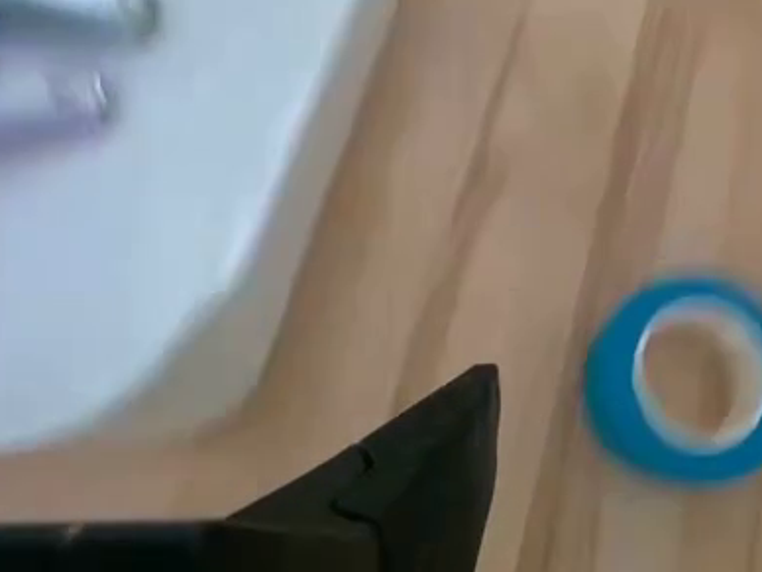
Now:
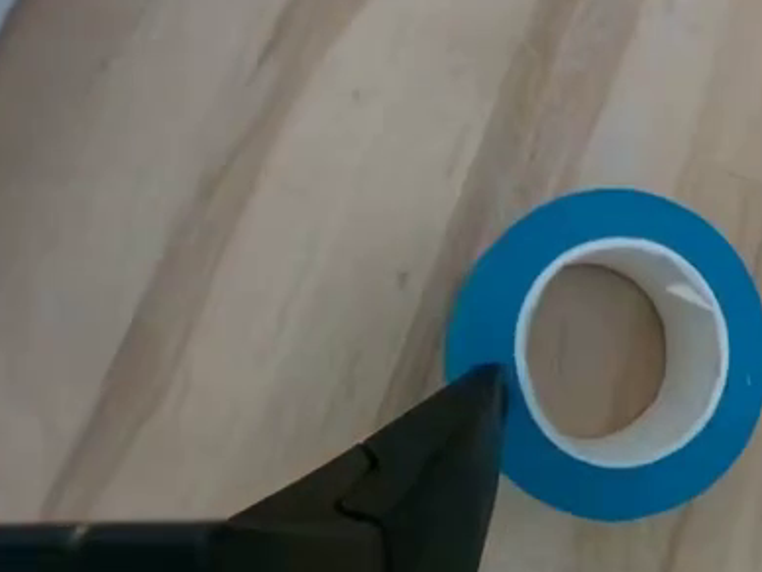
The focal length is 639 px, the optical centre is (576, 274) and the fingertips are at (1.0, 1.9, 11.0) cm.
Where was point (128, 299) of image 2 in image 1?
[386, 393]
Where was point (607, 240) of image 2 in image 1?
[679, 310]
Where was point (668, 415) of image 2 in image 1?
[736, 421]
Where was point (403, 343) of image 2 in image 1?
[555, 399]
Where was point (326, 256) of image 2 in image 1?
[500, 346]
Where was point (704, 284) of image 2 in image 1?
[745, 335]
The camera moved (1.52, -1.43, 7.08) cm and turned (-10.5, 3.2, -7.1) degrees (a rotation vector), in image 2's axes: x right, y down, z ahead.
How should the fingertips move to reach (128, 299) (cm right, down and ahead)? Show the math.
Same point in image 1: (386, 393)
Lens distortion: small
Without the rotation = (386, 393) rotated by (10.5, -3.2, 7.1) degrees = (343, 249)
Parallax in x = 343 - 128 = 215 px
Pixels from centre = 343 - 576 = -233 px
Depth = (focal length * move right - pixels from centre * move ahead) / parallax = (639 * 1.52 - (-233) * 7.08) / 215 = (971.28 - (-1649.64)) / 215 = 2620.92 / 215 = 12.2 cm
Right of the camera = (x - centre x) * depth / focal length = (128 - 576) * 12.2 / 639 = -8.6 cm
Down from the camera = (y - centre y) * depth / focal length = (299 - 274) * 12.2 / 639 = 0.5 cm
From the fingertips = (right, down, depth) - fingertips = (-8.6, 0.5, 12.2) - (1.0, 1.9, 11.0) = (-9.6, -1.4, 1.2) cm
Between the fingers? no
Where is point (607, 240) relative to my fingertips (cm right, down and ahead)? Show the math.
Same point in image 1: (679, 310)
Lens distortion: small
Without the rotation = (679, 310) rotated by (10.5, -3.2, 7.1) degrees = (645, 203)
Parallax in x = 645 - 607 = 38 px
Pixels from centre = 645 - 576 = 69 px
Depth = (focal length * move right - pixels from centre * move ahead) / parallax = (639 * 1.52 - 69 * 7.08) / 38 = (971.28 - 488.52) / 38 = 482.76 / 38 = 12.7 cm
Right of the camera = (x - centre x) * depth / focal length = (607 - 576) * 12.7 / 639 = 0.6 cm
Down from the camera = (y - centre y) * depth / focal length = (240 - 274) * 12.7 / 639 = -0.7 cm
From the fingertips = (right, down, depth) - fingertips = (0.6, -0.7, 12.7) - (1.0, 1.9, 11.0) = (-0.4, -2.6, 1.7) cm
Between the fingers? no
